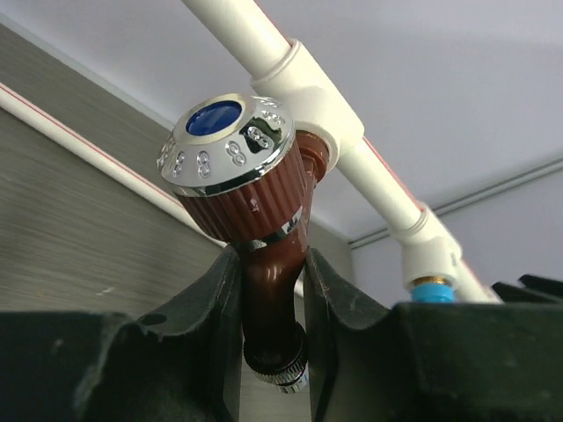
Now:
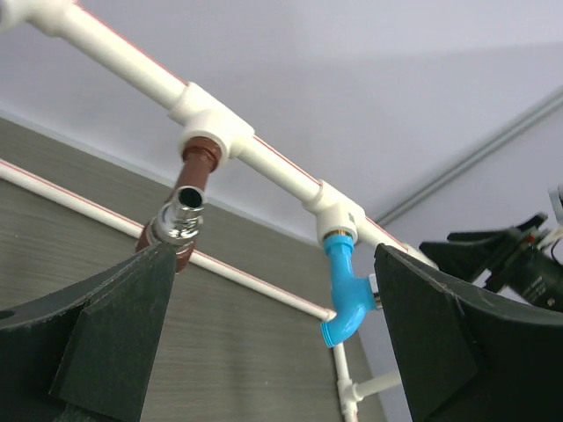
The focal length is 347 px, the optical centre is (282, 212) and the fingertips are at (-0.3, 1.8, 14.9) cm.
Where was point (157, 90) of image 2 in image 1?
[250, 48]
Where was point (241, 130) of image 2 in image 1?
[352, 127]
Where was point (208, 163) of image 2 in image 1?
[313, 174]
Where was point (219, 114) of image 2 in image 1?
[331, 100]
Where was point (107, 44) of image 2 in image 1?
out of view
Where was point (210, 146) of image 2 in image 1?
[317, 148]
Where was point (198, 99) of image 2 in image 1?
[304, 70]
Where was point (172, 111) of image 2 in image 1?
[264, 81]
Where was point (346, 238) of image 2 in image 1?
[446, 290]
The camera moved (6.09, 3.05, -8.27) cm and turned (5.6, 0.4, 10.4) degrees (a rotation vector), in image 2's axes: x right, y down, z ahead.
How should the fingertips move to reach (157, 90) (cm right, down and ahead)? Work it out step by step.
Match in image 1: (250, 48)
Lens distortion: small
With the camera's turn undone = (250, 48) rotated by (-5.6, -0.4, -10.4) degrees = (224, 96)
Parallax in x = 224 - 157 = 67 px
Pixels from centre = 224 - 282 = -58 px
Depth = (focal length * move right - pixels from centre * move ahead) / parallax = (347 * 6.09 - (-58) * (-8.27)) / 67 = (2113.23 - 479.66) / 67 = 1633.57 / 67 = 24.4 cm
Right of the camera: about -8.8 cm
Down from the camera: about -8.7 cm
Offset = (right, down, depth) - fingertips = (-8.8, -8.7, 24.4) - (-0.3, 1.8, 14.9) = (-8.5, -10.5, 9.5) cm
Would the fingertips close on that exact spot? no
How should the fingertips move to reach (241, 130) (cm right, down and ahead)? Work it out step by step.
Match in image 1: (352, 127)
Lens distortion: small
With the camera's turn undone = (352, 127) rotated by (-5.6, -0.4, -10.4) degrees = (335, 151)
Parallax in x = 335 - 241 = 94 px
Pixels from centre = 335 - 282 = 53 px
Depth = (focal length * move right - pixels from centre * move ahead) / parallax = (347 * 6.09 - 53 * (-8.27)) / 94 = (2113.23 - (-438.31)) / 94 = 2551.54 / 94 = 27.1 cm
Right of the camera = (x - centre x) * depth / focal length = (241 - 282) * 27.1 / 347 = -3.2 cm
Down from the camera = (y - centre y) * depth / focal length = (130 - 212) * 27.1 / 347 = -6.4 cm
Offset = (right, down, depth) - fingertips = (-3.2, -6.4, 27.1) - (-0.3, 1.8, 14.9) = (-2.9, -8.2, 12.2) cm
Would the fingertips close on that exact spot? no
